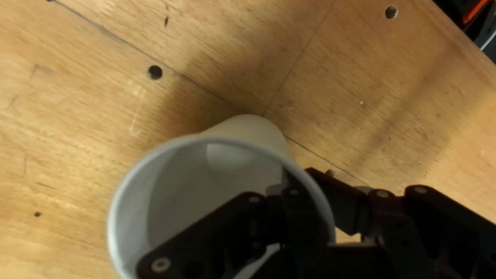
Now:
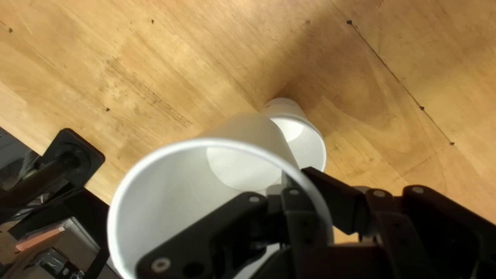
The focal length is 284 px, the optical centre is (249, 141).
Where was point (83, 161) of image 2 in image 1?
out of view
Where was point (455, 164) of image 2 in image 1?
out of view
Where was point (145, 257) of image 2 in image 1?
on the gripper
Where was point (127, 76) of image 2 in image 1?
out of view
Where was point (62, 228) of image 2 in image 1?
out of view
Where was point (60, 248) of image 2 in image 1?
out of view
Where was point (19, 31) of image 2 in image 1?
out of view
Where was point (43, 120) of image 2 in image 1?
out of view
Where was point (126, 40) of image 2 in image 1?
out of view
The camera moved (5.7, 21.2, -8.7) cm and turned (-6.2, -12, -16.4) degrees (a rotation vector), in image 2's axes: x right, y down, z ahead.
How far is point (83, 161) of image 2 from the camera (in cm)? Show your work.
In image 1: out of view, so can't triangulate
Depth ≈ 44.0 cm
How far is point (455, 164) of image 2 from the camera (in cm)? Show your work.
In image 1: out of view, so can't triangulate
Depth ≈ 39.0 cm
